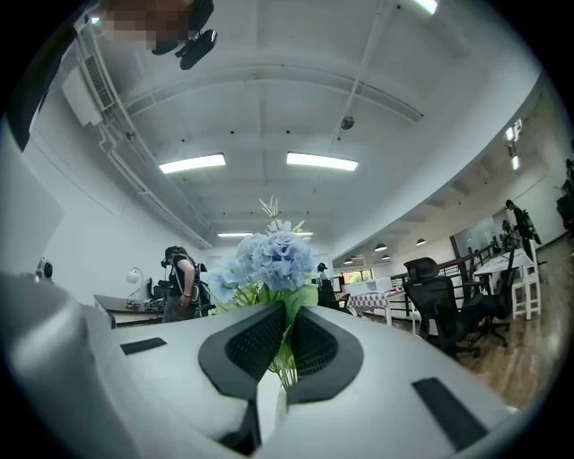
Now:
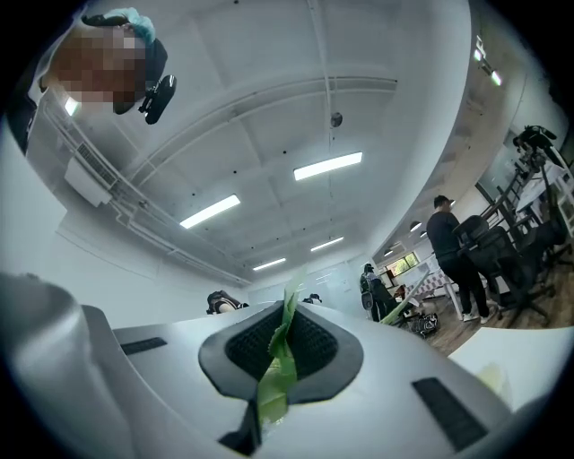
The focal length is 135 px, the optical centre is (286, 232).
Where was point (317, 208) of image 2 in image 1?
[298, 197]
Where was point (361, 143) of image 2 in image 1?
[361, 155]
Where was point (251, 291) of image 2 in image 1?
[210, 256]
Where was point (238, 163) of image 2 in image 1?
[238, 125]
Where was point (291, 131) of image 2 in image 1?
[301, 115]
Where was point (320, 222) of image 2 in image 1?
[296, 212]
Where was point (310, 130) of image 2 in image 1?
[320, 122]
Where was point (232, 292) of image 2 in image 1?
[191, 251]
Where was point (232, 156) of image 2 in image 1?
[235, 116]
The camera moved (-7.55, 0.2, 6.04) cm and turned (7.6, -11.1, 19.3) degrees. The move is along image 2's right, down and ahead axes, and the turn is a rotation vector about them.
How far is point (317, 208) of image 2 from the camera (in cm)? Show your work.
Match in image 1: (298, 197)
Lens distortion: small
Corrected for the turn = (298, 197) rotated by (-7.6, 11.1, -19.3) degrees = (314, 208)
Shift in x = 314 - 317 = -3 px, too small to triangulate
Depth ≈ 419.6 cm
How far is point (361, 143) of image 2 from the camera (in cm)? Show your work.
Match in image 1: (361, 155)
Lens distortion: too large to triangulate
Depth ≈ 254.2 cm
